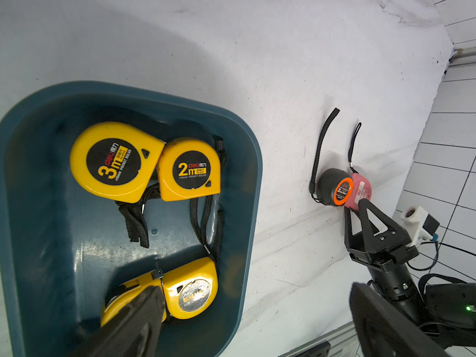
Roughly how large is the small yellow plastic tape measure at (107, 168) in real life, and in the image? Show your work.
Real span ≈ 5.5 cm
Opposite edges: (96, 194), (128, 125)
Span in pixels = √((128 − 96)² + (194 − 125)²) = 76 px
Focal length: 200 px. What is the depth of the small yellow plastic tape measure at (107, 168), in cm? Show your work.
Depth = focal length × real span ÷ span in pixels = 200 × 5.5 ÷ 76 = 14.5 cm
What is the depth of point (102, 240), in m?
0.186
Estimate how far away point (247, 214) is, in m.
0.197
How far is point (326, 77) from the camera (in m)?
0.285
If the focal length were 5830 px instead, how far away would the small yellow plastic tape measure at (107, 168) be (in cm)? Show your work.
Depth = focal length × real span ÷ span in pixels = 5830 × 5.5 ÷ 76 = 421.9 cm
